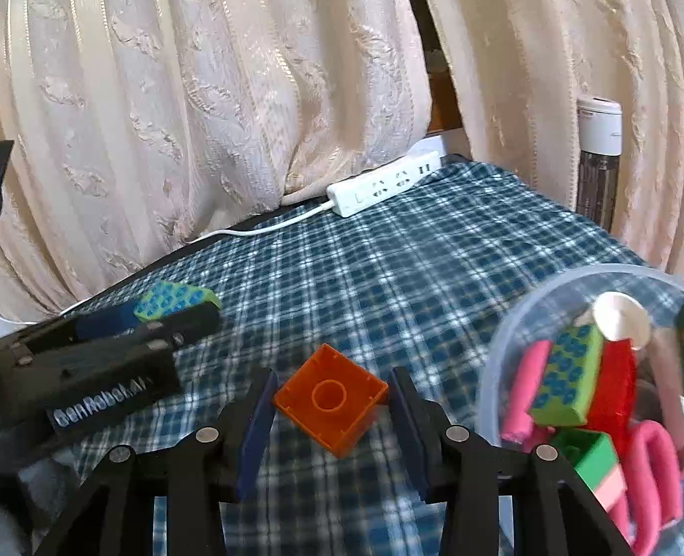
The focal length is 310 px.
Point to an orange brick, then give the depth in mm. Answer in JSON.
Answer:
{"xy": [331, 406], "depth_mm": 109}

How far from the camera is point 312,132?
0.47m

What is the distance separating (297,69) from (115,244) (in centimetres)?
46.9

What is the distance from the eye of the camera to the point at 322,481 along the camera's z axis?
153 millimetres

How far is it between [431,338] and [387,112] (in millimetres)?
289

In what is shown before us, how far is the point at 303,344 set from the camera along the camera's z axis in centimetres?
25.1

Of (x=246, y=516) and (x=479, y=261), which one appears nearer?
(x=246, y=516)

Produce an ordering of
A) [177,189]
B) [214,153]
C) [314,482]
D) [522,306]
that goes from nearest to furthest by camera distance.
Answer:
[314,482] < [522,306] < [214,153] < [177,189]

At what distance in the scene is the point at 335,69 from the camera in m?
0.40

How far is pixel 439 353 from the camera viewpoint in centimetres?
20.5

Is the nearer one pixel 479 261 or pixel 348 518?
pixel 348 518

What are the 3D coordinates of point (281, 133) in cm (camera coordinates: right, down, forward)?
(-8.8, -21.5, 42.0)

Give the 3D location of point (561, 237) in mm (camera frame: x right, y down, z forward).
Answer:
(226, -45, 259)

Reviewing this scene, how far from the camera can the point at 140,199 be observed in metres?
0.46

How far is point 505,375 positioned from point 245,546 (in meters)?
0.18

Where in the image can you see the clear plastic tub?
(499, 343)

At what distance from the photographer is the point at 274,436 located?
0.19m

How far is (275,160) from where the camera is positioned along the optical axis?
1.417 ft

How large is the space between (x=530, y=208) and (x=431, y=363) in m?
0.25

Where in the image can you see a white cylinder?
(599, 157)
